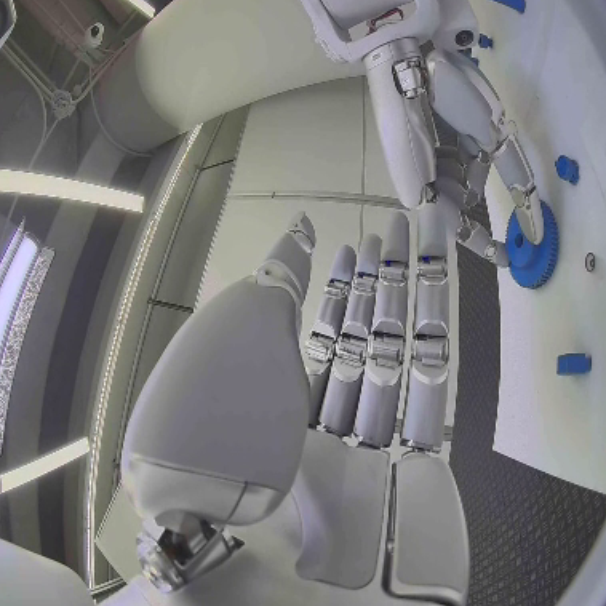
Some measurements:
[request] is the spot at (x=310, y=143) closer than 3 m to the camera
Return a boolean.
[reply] True
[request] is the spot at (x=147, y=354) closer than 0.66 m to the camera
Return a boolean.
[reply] False
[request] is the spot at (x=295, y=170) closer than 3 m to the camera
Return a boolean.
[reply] True
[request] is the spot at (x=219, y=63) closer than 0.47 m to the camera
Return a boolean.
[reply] False
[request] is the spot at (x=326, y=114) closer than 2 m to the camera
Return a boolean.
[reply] True
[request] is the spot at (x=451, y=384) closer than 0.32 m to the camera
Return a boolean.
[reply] False
